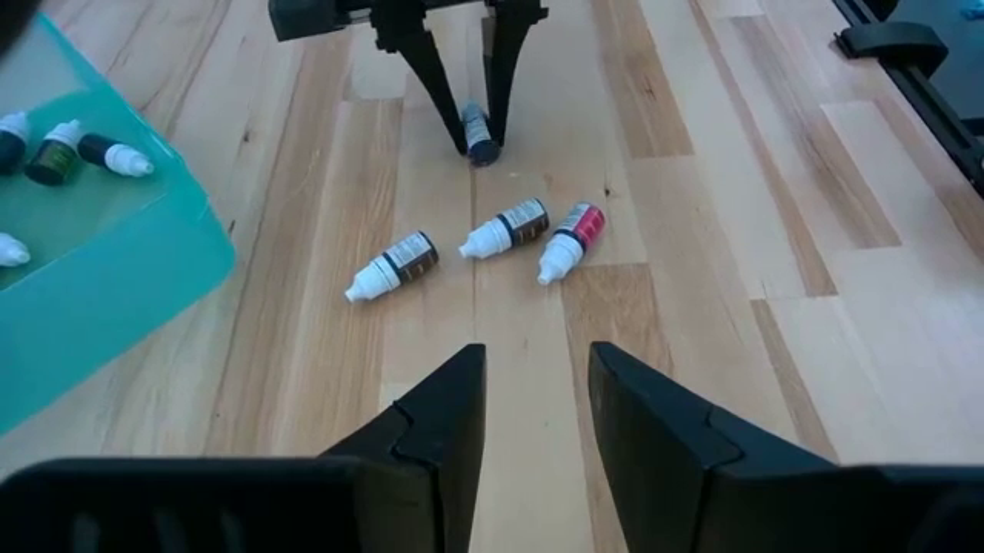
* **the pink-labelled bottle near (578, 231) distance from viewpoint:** 245 millimeters
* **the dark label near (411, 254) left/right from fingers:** left: 52 millimeters
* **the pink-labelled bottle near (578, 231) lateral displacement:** right: 30 millimeters
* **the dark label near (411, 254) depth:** 244 millimeters
